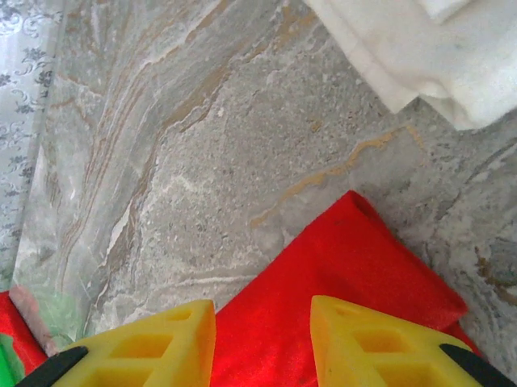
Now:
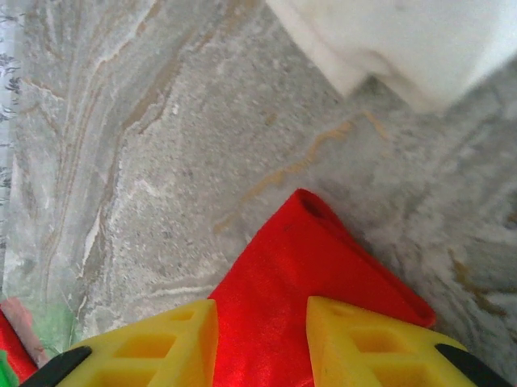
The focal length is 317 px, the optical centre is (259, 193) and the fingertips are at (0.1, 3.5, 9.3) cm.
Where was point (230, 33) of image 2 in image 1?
[282, 47]
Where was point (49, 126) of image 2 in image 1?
[83, 120]
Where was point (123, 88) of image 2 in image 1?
[167, 89]
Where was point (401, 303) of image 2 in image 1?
[436, 294]
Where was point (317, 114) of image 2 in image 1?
[360, 124]
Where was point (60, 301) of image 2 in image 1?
[78, 289]
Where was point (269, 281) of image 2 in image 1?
[307, 276]
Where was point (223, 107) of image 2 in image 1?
[269, 113]
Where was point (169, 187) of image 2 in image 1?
[208, 183]
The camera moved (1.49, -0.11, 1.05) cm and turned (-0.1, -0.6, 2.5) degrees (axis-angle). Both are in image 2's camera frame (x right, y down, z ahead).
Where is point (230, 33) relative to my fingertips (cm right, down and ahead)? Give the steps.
Same point in image 1: (282, 47)
Lens distortion: small
With the camera's turn undone = (282, 47) rotated by (0.1, 0.6, -2.5) degrees = (279, 45)
Parallax in x = 279 - 230 = 49 px
Pixels from centre = 279 - 259 = 20 px
Depth = (focal length * move right - pixels from centre * move ahead) / parallax = (317 * 1.49 - 20 * 1.05) / 49 = (472.33 - 21) / 49 = 451.33 / 49 = 9.2 cm
Right of the camera = (x - centre x) * depth / focal length = (230 - 259) * 9.2 / 317 = -0.8 cm
Down from the camera = (y - centre y) * depth / focal length = (33 - 193) * 9.2 / 317 = -4.6 cm
Offset = (right, down, depth) - fingertips = (-0.8, -4.6, 9.2) - (0.1, 3.5, 9.3) = (-0.9, -8.1, -0.1) cm
Between the fingers? no
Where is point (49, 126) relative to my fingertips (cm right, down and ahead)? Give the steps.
Same point in image 1: (83, 120)
Lens distortion: small
With the camera's turn undone = (83, 120) rotated by (0.1, 0.6, -2.5) degrees = (84, 127)
Parallax in x = 84 - 49 = 35 px
Pixels from centre = 84 - 259 = -175 px
Depth = (focal length * move right - pixels from centre * move ahead) / parallax = (317 * 1.49 - (-175) * 1.05) / 35 = (472.33 - (-183.75)) / 35 = 656.08 / 35 = 18.7 cm
Right of the camera ~ -12.6 cm
Down from the camera ~ -4.1 cm
Offset = (right, down, depth) - fingertips = (-12.6, -4.1, 18.7) - (0.1, 3.5, 9.3) = (-12.7, -7.6, 9.4) cm
Between the fingers? no
